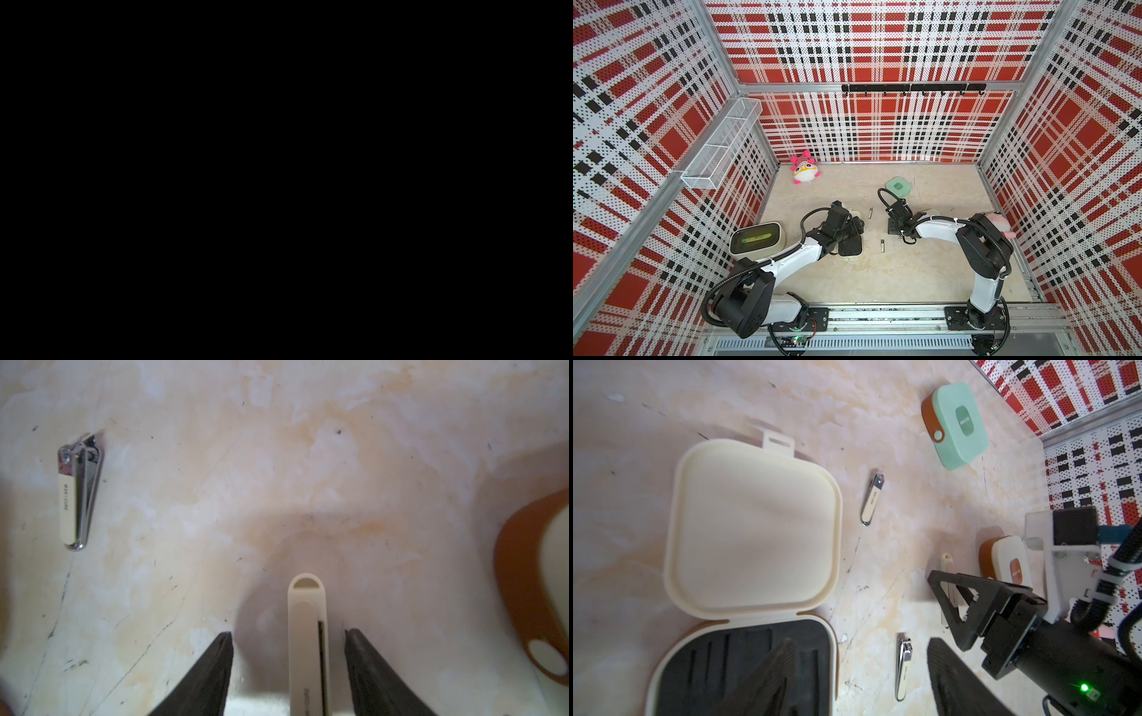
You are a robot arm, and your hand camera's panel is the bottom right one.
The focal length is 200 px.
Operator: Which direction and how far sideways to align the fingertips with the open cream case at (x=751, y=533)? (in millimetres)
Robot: 81mm left
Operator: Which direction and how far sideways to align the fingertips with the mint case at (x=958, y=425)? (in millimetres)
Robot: 136mm right
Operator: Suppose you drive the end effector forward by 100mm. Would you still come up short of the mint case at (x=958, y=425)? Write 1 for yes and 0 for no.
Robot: 1
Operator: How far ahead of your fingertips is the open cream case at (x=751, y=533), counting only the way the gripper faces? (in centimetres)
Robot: ~7.2cm
